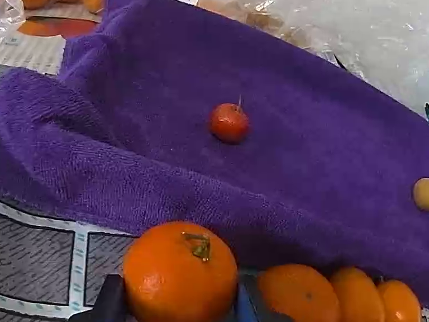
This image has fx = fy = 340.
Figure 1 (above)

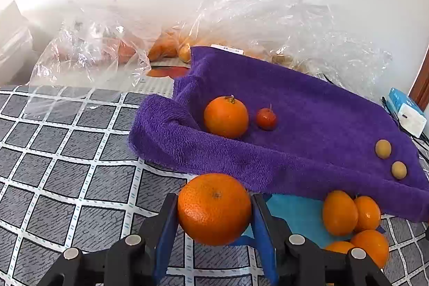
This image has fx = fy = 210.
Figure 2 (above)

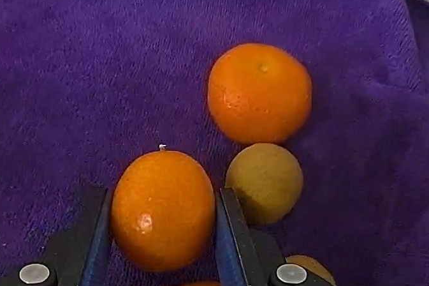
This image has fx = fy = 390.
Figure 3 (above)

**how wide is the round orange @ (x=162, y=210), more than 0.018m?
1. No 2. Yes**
2

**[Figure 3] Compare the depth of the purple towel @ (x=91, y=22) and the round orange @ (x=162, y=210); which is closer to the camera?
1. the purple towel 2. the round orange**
2

